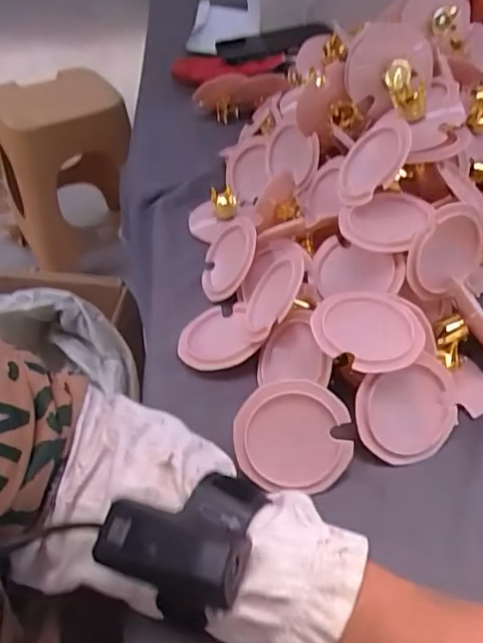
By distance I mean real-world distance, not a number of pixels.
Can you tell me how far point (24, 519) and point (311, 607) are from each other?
0.152 meters

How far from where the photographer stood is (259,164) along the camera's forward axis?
63.1 cm

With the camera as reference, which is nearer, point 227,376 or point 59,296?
point 227,376

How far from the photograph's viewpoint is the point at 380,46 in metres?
0.585

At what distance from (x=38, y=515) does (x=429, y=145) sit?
1.318 ft

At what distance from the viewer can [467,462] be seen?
388 mm

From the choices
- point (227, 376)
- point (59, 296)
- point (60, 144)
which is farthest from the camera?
point (60, 144)

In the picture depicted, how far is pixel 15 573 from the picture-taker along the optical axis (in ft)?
1.085

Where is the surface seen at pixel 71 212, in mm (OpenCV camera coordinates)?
(-460, -295, 1554)

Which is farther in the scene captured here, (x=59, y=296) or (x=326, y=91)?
(x=59, y=296)

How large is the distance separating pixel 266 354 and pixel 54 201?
4.196 feet

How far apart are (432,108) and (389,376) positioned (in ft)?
0.923

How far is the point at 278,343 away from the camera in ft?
1.424

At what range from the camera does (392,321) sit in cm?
39.2

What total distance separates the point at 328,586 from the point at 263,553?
3.3 centimetres

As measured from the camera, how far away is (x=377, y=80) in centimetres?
52.1

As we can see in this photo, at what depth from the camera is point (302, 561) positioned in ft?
0.872

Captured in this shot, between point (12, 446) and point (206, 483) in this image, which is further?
point (206, 483)

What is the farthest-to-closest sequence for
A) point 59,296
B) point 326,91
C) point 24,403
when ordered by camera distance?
1. point 59,296
2. point 326,91
3. point 24,403

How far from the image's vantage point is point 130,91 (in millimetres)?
2384

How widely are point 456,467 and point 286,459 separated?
0.118 meters

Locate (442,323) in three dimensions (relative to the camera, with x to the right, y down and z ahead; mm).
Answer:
(154, 2, 436)

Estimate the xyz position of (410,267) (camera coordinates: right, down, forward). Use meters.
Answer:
(0.127, -0.041, 0.428)
